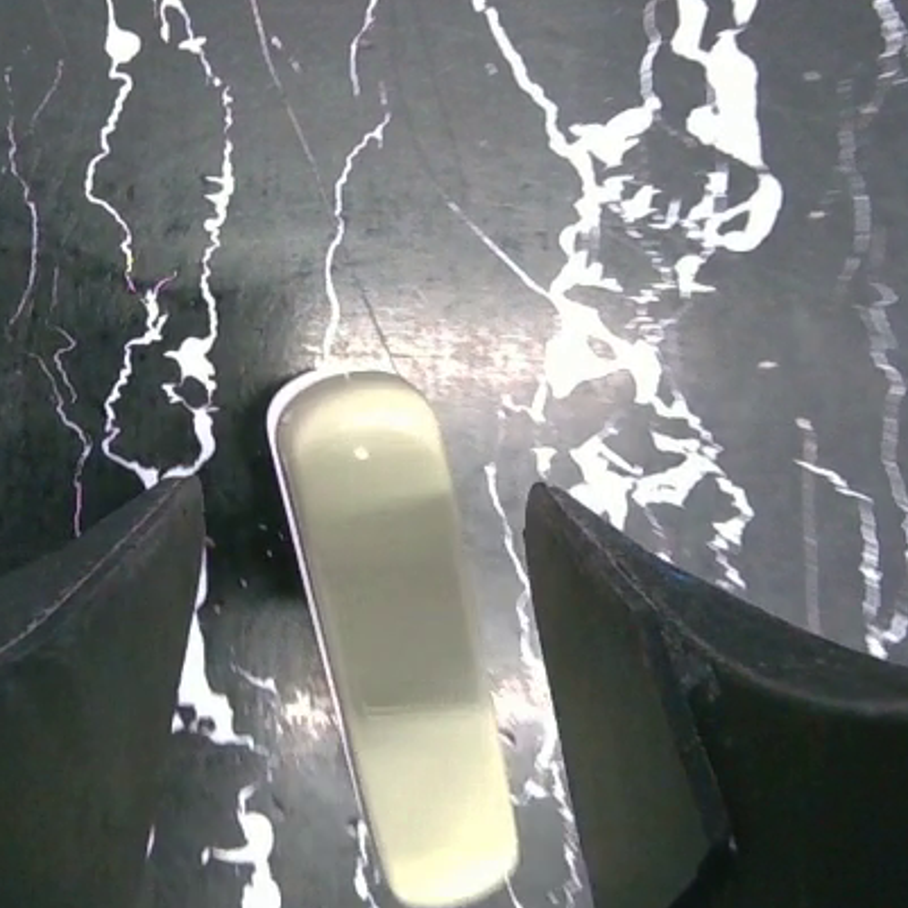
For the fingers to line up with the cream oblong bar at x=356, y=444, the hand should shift 0.001 m left.
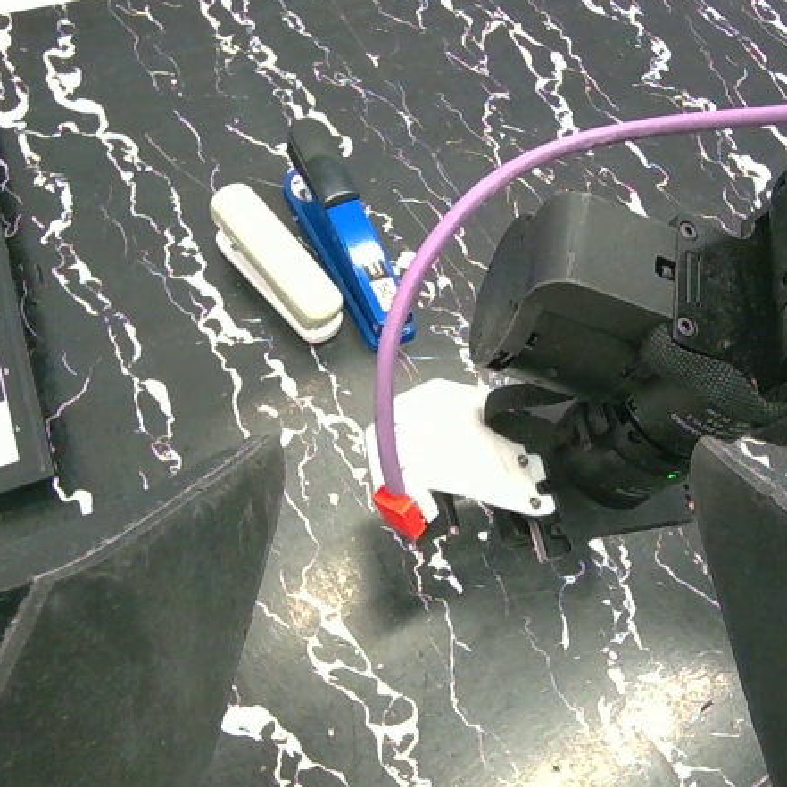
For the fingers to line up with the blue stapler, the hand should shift 0.106 m left.
